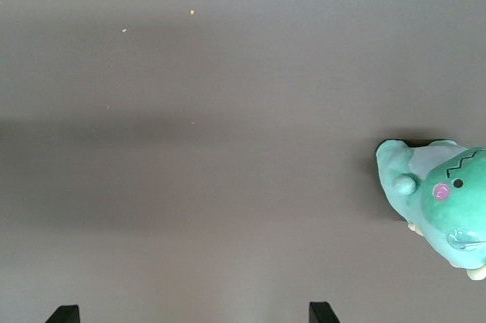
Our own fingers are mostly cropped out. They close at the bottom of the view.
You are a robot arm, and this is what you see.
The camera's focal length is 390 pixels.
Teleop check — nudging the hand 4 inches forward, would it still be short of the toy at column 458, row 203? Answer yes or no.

yes

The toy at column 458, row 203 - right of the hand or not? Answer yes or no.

yes

